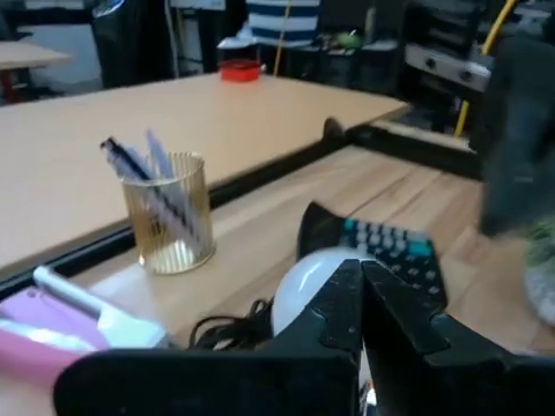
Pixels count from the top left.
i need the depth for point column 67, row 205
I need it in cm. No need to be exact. 51cm, roughly.
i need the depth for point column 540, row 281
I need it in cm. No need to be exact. 29cm, roughly.
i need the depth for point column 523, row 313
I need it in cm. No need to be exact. 31cm, roughly.
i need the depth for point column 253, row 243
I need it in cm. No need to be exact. 42cm, roughly.
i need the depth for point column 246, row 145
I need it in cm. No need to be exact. 71cm, roughly.
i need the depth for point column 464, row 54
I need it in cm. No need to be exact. 18cm, roughly.
